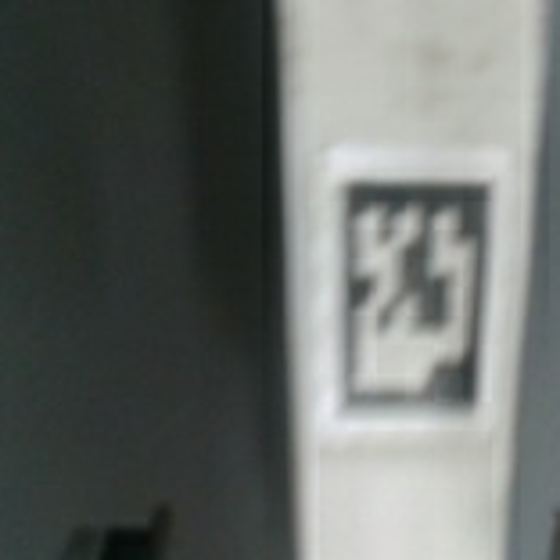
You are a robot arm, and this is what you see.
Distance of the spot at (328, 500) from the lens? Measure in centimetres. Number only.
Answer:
8.2
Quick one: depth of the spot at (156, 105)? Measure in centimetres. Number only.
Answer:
9.6
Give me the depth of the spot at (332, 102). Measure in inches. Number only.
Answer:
2.7
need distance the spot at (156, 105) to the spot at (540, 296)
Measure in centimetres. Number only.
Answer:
7.5
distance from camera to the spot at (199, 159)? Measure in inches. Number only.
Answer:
3.9
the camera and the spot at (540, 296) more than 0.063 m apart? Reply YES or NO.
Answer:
YES
